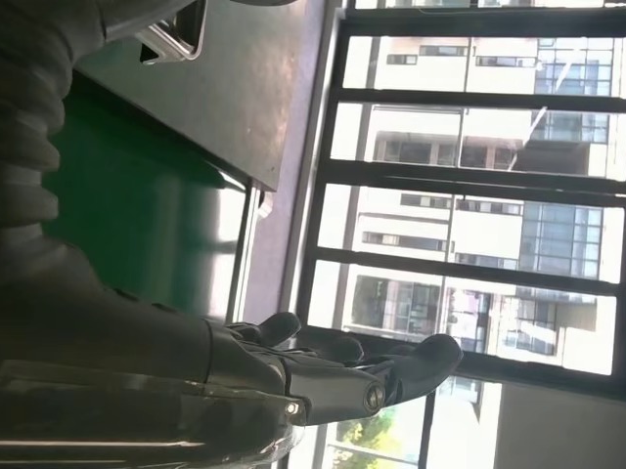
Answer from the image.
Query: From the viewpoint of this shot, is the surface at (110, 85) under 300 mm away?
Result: nope
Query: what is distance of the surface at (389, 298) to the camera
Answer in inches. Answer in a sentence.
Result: The surface at (389, 298) lies at roughly 102.1 in from the camera.
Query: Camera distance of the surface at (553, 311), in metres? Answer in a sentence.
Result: In this image, the depth of the surface at (553, 311) is roughly 2.232 m.
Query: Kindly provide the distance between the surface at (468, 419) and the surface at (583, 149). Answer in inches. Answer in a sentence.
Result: The 3D distance between the surface at (468, 419) and the surface at (583, 149) comes to 66.2 in.
